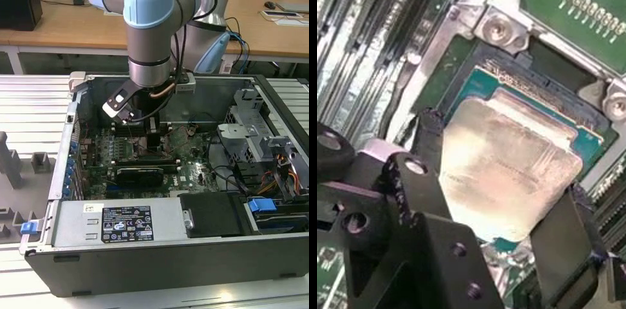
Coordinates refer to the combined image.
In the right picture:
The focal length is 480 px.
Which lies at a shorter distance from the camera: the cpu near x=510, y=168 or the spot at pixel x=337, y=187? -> the spot at pixel x=337, y=187
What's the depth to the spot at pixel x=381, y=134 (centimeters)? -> 16.6cm
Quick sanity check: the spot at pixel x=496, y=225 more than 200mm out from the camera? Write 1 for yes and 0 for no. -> 0
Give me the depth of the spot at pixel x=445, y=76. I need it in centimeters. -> 15.6cm
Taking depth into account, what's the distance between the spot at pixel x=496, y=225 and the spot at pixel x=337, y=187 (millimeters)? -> 68mm
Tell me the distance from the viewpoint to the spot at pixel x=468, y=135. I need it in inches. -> 5.5in
